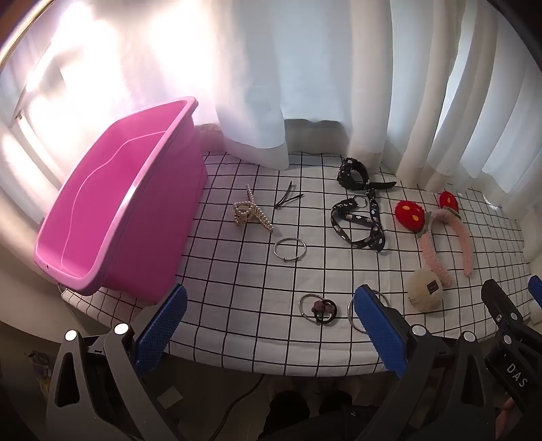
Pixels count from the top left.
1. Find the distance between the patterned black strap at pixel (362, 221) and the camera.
Close to 352 millimetres.
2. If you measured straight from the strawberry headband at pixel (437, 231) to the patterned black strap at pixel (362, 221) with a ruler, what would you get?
I'd say 182 millimetres.
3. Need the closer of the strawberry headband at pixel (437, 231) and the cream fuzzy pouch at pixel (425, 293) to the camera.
Pretty sure it's the cream fuzzy pouch.
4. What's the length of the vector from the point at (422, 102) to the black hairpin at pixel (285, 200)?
roughly 317 millimetres
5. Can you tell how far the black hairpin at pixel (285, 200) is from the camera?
That's 389 millimetres.
